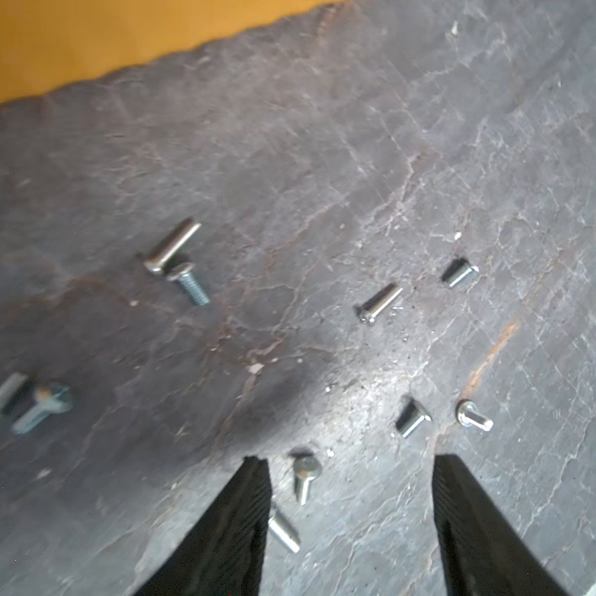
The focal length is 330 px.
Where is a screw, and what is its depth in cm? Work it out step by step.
Pixel: (181, 274)
Edges: (177, 266), (196, 305)
Size in the image = √((196 - 177)² + (305 - 266)²) = 43 px
Real size ≈ 1.5 cm
Distance = focal length · real size / size in the image = 330 · 1.5 / 43 = 11.5 cm
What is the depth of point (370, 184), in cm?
14.6
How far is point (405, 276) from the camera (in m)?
0.15
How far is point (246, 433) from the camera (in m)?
0.13
